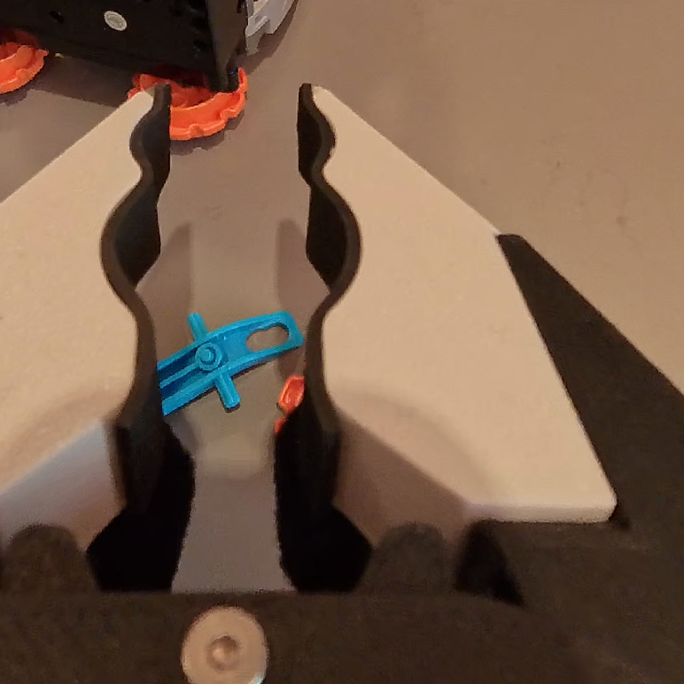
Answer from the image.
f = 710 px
**Question:** Depth of the spot at pixel 537,422 from the viewer? In centimetres, please.
**Answer:** 7.8

**Question:** Depth reading at the spot at pixel 248,86? In centimetres, please.
**Answer:** 23.6

**Question:** Is the spot at pixel 400,130 in front of the spot at pixel 554,656, as seen from the camera?
**Answer:** no

**Question:** Say how far the spot at pixel 483,304 is from the spot at pixel 537,422. In centimetres, please.
**Answer:** 1.6

**Question:** How far is the spot at pixel 483,304 from me, looking through this camera? In centimetres, please.
**Answer:** 8.8

**Question:** what is distance between the spot at pixel 610,594 and the spot at pixel 248,86
In centimetres, please.
**Answer:** 20.9

**Question:** What depth would a depth sensor at the camera report for the spot at pixel 398,93? In centimetres, please.
**Answer:** 23.3

**Question:** What's the range from the camera to the spot at pixel 610,594? In centimetres, please.
**Answer:** 6.8

